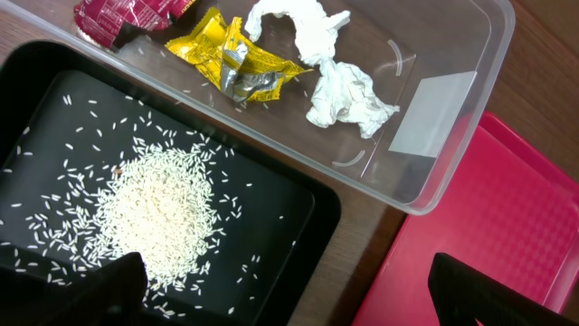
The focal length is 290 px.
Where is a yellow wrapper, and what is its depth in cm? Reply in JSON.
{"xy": [246, 71], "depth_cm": 24.1}
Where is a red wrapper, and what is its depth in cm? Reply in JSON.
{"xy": [101, 14], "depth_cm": 21.4}
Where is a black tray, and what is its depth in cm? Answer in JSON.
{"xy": [49, 72], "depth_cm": 22.2}
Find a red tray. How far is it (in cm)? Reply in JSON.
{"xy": [501, 223], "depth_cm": 37.6}
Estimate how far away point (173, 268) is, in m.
0.264
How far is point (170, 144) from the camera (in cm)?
25.4
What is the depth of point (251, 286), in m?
0.287
